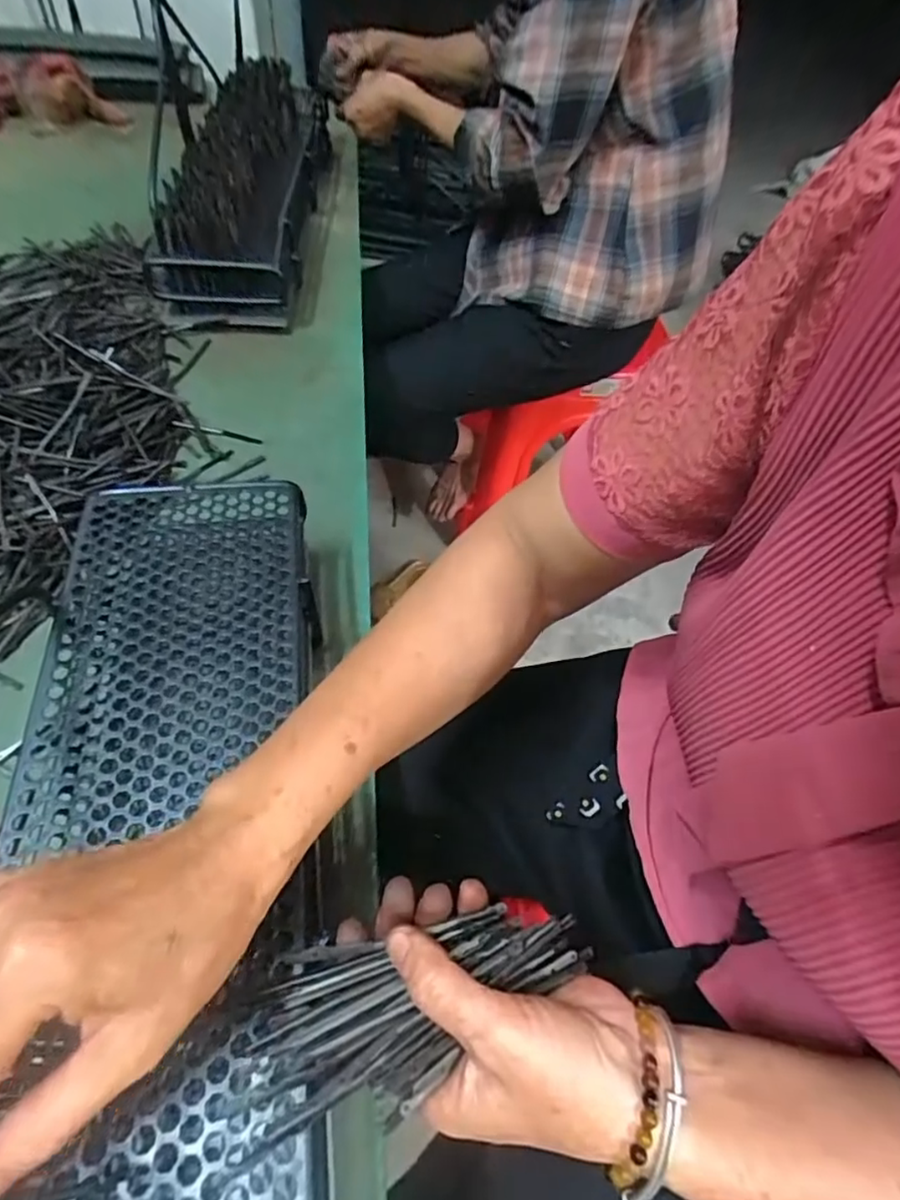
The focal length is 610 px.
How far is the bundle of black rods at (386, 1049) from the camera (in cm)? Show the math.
Edge pixels: (253, 1072), (587, 953)
Physical size ≈ 14.6 cm
Apparent size = √((587 − 253)² + (1072 − 953)²) = 355 px
Distance = focal length × physical size ÷ apparent size = 610 × 14.6 ÷ 355 = 25.1 cm
